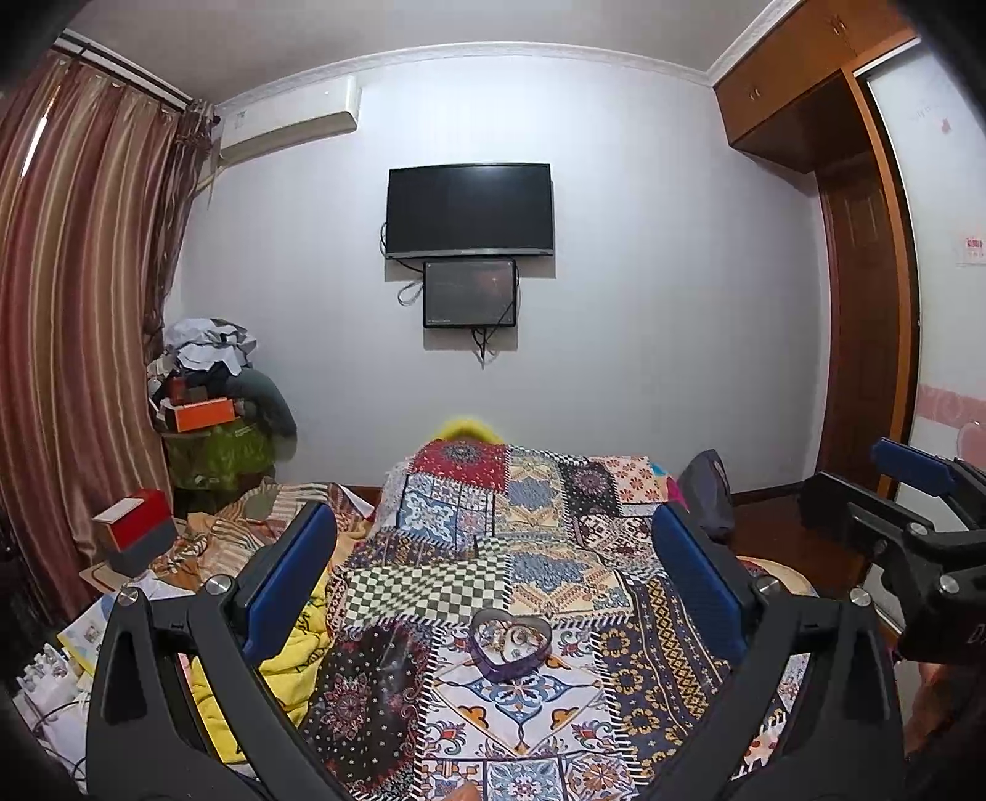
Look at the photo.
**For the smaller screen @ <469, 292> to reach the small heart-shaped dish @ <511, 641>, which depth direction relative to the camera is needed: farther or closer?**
Closer

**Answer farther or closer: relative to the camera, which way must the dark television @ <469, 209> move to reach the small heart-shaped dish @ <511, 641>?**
Closer

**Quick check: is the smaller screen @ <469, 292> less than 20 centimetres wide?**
No

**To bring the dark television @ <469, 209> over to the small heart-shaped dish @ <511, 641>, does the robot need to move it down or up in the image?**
Down

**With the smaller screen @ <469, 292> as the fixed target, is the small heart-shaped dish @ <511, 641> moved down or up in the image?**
Up

